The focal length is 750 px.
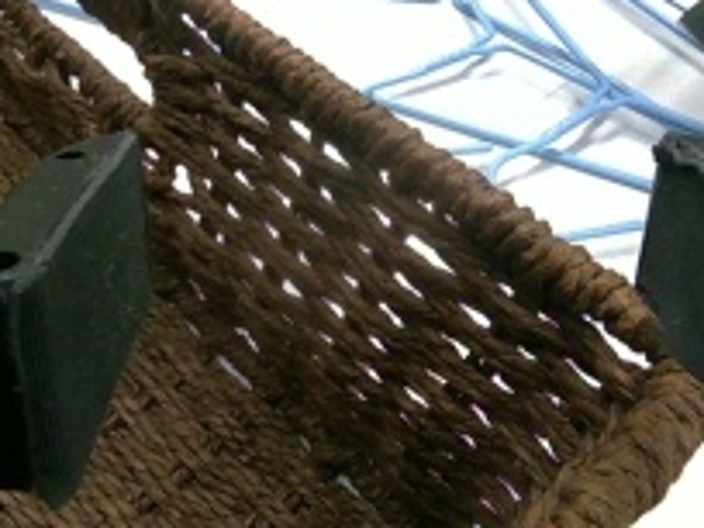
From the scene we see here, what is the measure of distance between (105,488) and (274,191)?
0.096m

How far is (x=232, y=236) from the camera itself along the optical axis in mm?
198

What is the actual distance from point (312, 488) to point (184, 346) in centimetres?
6.1

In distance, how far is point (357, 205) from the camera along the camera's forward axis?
0.158 m

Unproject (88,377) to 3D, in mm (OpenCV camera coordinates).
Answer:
(-31, 13, 88)

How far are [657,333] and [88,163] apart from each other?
0.276 ft

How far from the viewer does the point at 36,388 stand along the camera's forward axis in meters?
0.077

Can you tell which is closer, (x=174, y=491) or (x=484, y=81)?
(x=174, y=491)

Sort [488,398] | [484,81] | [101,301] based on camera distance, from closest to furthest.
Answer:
[101,301], [488,398], [484,81]

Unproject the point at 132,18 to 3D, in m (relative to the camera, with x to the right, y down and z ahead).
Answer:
(-0.056, -0.063, 0.191)

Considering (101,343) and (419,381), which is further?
(419,381)

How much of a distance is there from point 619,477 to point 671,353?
20 mm

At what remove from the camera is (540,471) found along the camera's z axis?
0.146m

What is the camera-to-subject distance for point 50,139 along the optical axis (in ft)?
0.902

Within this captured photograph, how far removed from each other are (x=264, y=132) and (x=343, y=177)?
0.088ft

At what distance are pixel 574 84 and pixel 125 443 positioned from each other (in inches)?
10.39

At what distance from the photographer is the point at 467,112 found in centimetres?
33.7

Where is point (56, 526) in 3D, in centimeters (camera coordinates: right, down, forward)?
(-7.8, 6.9, 19.7)

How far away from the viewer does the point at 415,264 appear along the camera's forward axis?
5.98 inches

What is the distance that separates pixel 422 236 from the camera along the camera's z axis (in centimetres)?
14.6

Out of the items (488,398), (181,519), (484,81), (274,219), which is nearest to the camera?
(488,398)

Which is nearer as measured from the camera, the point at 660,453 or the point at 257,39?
the point at 660,453

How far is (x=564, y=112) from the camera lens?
0.346 meters
